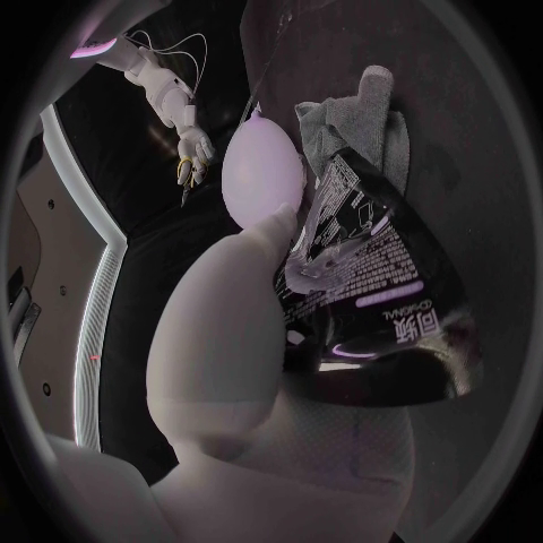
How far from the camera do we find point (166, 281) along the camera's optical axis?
916 mm

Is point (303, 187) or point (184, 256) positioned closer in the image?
point (303, 187)

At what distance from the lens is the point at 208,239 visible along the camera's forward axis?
3.292ft

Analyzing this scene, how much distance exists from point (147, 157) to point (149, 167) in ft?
0.254

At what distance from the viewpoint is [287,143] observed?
22.0 centimetres

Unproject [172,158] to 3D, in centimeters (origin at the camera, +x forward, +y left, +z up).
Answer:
(100.3, 85.0, 76.1)

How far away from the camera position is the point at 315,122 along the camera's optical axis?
14.0 cm

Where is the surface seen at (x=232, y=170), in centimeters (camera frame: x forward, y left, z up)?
(22.3, 6.6, 13.1)

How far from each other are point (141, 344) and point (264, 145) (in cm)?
112.7

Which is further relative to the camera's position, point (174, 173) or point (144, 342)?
point (174, 173)

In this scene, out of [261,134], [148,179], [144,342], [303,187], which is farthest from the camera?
[148,179]

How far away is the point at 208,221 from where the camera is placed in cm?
108.5

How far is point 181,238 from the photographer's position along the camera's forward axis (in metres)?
1.070

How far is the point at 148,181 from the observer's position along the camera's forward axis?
3.359 ft

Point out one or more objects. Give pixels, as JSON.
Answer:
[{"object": "packet", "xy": [379, 294]}]

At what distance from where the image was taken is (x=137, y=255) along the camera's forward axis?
111.6cm

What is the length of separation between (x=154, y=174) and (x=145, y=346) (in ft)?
3.684

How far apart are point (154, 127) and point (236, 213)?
50.87 inches
